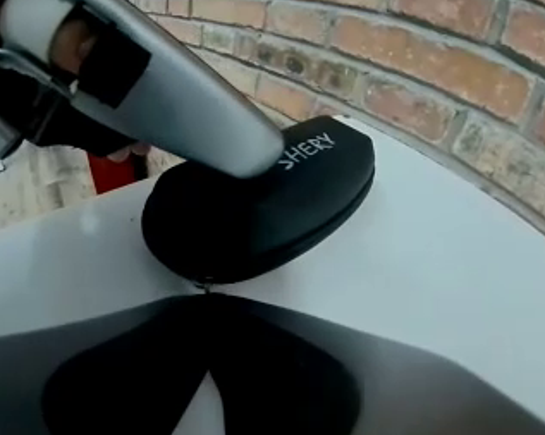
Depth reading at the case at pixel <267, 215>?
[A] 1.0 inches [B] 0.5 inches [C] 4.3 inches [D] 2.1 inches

C

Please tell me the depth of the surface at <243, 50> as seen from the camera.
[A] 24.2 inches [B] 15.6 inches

B

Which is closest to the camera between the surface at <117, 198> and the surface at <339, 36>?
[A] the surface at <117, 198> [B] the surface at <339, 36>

A

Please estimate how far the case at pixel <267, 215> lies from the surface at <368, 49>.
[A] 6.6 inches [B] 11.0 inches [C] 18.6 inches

B

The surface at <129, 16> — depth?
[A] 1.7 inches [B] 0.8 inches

A

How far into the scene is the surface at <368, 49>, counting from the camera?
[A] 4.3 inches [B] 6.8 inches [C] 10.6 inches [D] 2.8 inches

C

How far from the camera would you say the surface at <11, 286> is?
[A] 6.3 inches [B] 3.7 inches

B

